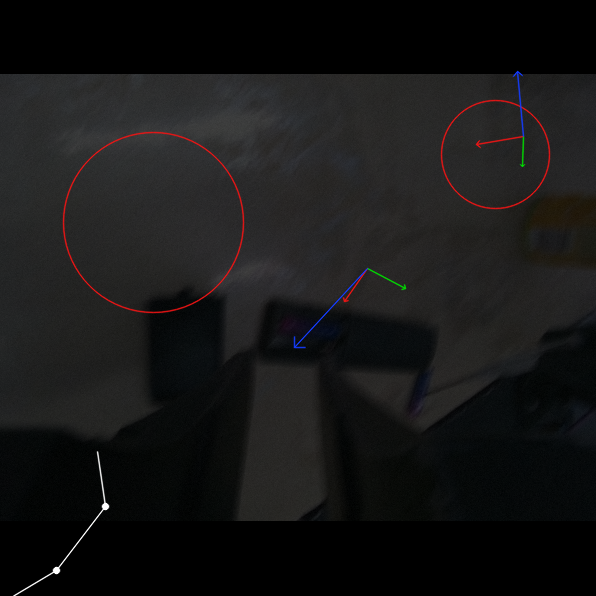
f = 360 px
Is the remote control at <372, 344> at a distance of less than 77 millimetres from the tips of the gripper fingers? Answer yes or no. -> no
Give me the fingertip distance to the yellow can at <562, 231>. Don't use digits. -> two hundred ninety-five millimetres
